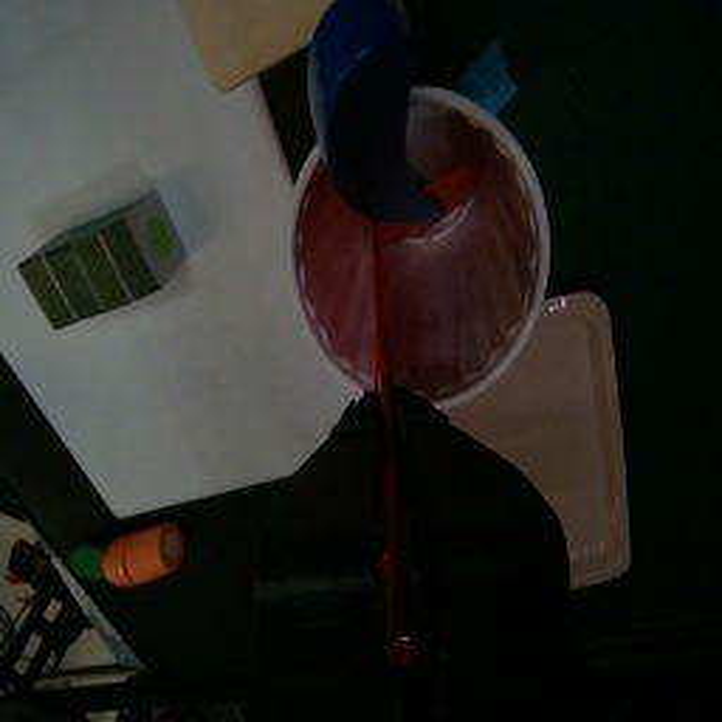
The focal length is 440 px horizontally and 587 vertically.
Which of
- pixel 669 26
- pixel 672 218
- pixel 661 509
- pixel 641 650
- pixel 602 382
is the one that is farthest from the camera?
pixel 641 650

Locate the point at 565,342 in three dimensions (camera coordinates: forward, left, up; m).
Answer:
(0.301, -0.138, 0.010)

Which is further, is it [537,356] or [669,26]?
[537,356]

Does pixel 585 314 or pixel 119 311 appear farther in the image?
pixel 119 311

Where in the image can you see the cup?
[427, 255]

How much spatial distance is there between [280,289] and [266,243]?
0.03m

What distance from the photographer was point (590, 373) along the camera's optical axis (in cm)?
30.9

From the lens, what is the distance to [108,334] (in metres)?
0.35

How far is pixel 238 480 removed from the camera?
40.0 centimetres

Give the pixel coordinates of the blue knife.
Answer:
(368, 102)

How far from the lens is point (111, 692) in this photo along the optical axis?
592 millimetres

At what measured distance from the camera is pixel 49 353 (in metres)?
0.36

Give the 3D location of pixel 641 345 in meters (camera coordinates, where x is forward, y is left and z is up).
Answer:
(0.296, -0.188, 0.008)

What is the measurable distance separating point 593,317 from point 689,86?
0.11 metres

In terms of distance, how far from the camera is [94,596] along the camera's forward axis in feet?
1.69

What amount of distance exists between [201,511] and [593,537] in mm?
358

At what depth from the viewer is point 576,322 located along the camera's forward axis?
0.29 meters

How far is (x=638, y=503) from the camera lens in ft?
1.16

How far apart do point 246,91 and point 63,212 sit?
0.506ft
